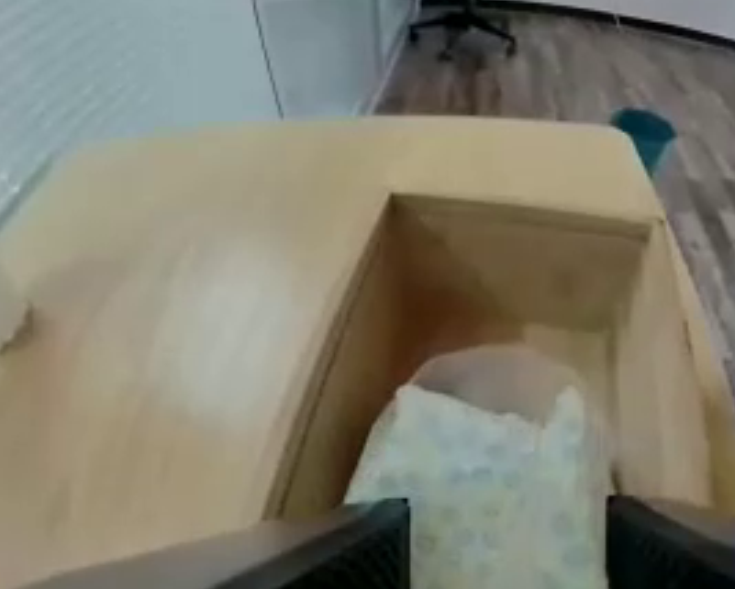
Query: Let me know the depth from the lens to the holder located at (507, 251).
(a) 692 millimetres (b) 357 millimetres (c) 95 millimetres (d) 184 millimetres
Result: d
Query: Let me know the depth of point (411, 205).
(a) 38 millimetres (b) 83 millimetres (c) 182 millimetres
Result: c
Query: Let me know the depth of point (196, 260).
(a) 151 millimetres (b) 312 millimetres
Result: b
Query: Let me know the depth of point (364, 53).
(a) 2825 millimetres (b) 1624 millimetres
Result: b
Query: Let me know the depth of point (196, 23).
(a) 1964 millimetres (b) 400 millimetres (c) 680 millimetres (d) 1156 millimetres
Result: c
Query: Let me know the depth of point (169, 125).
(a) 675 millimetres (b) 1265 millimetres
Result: a
